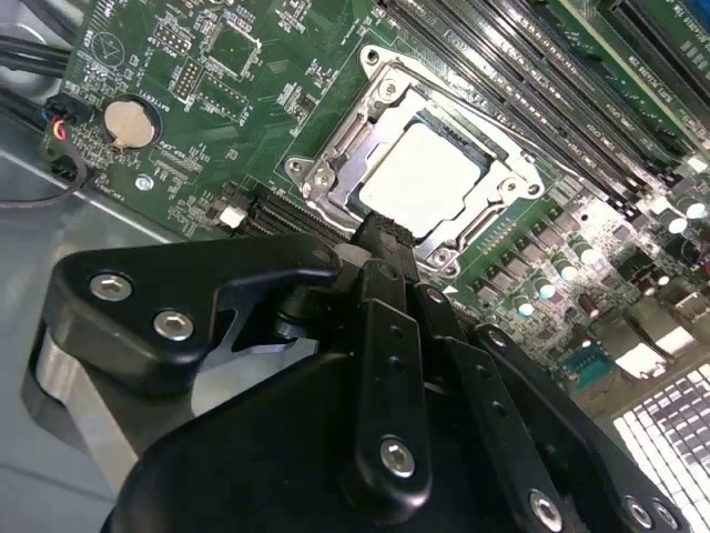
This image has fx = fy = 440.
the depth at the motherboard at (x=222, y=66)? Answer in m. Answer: 0.177m
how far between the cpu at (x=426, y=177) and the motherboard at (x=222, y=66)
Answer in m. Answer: 0.097m
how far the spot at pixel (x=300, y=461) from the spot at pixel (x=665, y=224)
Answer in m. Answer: 0.224m
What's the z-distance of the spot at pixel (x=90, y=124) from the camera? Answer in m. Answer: 0.189m
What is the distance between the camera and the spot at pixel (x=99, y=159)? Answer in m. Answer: 0.198m
